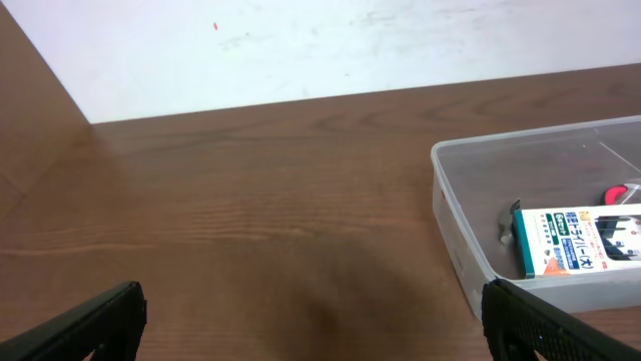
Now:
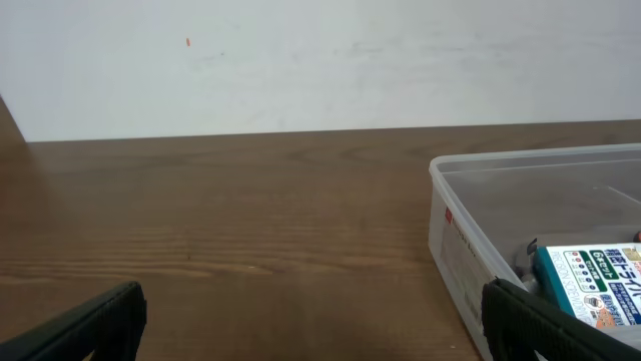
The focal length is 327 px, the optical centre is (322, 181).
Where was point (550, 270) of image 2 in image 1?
[521, 229]
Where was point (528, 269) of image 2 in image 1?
[508, 226]
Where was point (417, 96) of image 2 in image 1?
[429, 58]
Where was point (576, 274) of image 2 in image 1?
[539, 232]
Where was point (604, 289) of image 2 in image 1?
[557, 243]
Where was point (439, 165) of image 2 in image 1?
[438, 150]
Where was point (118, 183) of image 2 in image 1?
[177, 160]
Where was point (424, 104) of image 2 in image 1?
[436, 64]
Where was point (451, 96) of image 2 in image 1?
[462, 55]
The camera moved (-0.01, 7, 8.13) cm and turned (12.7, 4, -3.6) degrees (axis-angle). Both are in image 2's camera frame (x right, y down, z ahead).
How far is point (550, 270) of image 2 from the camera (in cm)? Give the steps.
Same point in image 1: (521, 229)
Lens distortion: small
With the camera's turn undone = (521, 229) rotated by (-12.7, -4, 3.6) degrees = (496, 316)
Disparity in x = 496 − 550 = -54 px
Pixels from centre = 496 − 322 = 174 px
Depth = (focal length × move right − pixels from centre × move ahead) / disparity = (327 × (-0.01) − 174 × 8.13) / (-54) = (-3.27 − 1414.62) / (-54) = -1417.89 / (-54) = 26.3 cm
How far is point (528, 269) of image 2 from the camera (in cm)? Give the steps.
Same point in image 1: (508, 226)
Lens distortion: small
With the camera's turn undone = (508, 226) rotated by (-12.7, -4, 3.6) degrees = (483, 312)
Disparity in x = 483 − 528 = -45 px
Pixels from centre = 483 − 322 = 161 px
Depth = (focal length × move right − pixels from centre × move ahead) / disparity = (327 × (-0.01) − 161 × 8.13) / (-45) = (-3.27 − 1308.93) / (-45) = -1312.2 / (-45) = 29.2 cm
